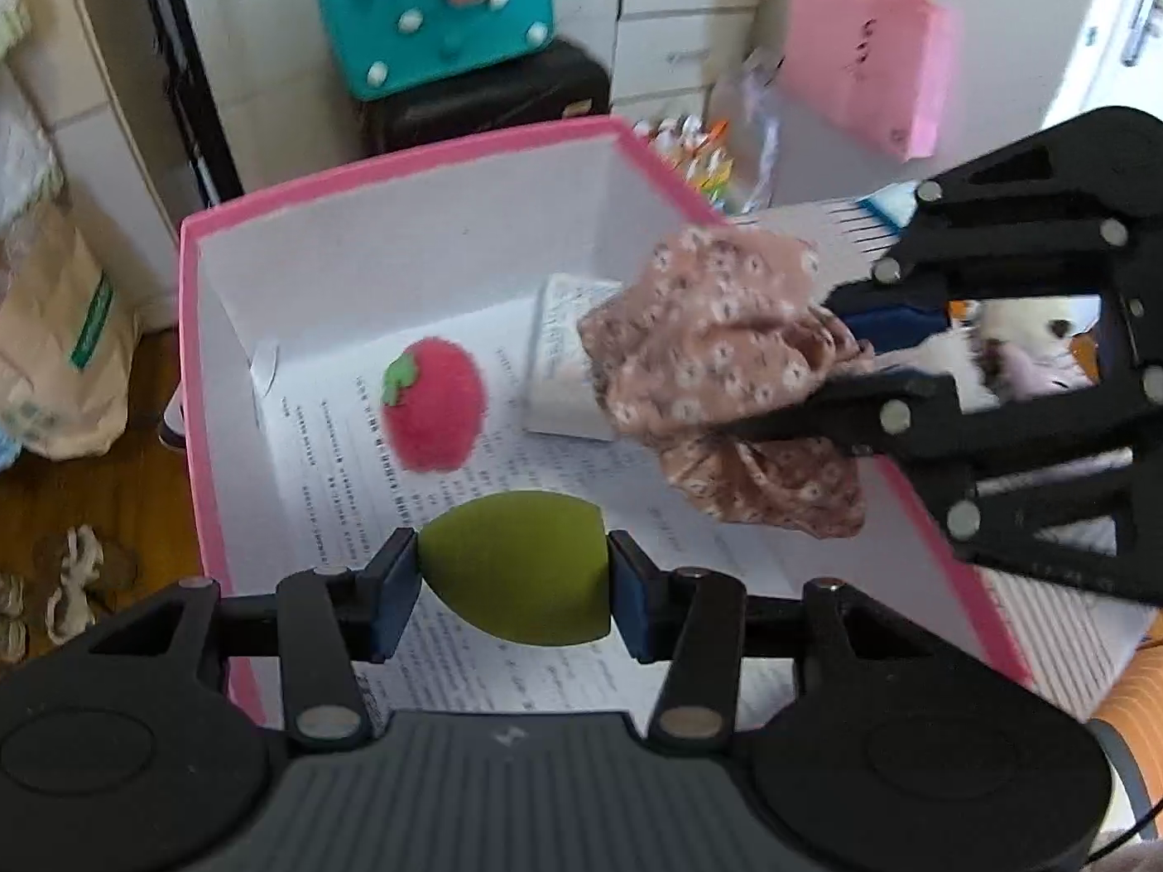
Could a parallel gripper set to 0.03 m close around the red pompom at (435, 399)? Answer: No
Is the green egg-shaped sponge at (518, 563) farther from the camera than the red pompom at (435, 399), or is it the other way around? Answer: red pompom
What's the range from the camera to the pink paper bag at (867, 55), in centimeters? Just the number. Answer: 74
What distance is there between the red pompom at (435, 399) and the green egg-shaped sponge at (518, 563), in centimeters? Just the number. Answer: 12
